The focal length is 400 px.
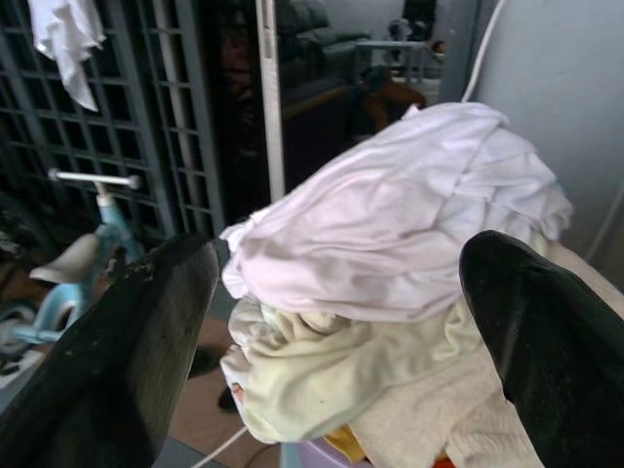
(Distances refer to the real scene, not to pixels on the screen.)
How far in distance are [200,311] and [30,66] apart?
151.3 centimetres

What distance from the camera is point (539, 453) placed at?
7.3cm

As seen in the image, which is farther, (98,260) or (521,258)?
(98,260)

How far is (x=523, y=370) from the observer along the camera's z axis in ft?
0.253

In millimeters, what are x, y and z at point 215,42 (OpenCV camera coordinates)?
(-261, -503, 1035)

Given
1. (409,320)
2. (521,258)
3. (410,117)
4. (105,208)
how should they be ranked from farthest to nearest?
(105,208) → (410,117) → (409,320) → (521,258)

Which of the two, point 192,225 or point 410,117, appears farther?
point 192,225

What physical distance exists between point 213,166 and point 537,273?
111.1 centimetres

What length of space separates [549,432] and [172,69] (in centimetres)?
116.5

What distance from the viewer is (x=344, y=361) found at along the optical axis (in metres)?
0.305

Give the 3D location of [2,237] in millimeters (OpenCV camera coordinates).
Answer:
(-944, 10, 1190)

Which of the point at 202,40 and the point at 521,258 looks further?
the point at 202,40

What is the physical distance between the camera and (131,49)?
1.019 metres

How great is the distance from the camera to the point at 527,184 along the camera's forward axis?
326 millimetres

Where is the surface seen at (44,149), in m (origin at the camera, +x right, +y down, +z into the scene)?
(-0.932, -0.290, 1.354)

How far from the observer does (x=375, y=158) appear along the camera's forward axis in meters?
0.394

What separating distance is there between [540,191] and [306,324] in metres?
0.224

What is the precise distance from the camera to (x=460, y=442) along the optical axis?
28.7 centimetres

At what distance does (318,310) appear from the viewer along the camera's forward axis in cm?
32.8

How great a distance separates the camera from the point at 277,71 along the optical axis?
3.514 ft

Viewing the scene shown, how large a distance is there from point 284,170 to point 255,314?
870mm

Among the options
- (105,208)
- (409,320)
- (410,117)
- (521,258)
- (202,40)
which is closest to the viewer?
(521,258)

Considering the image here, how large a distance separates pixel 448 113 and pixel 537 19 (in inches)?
21.71
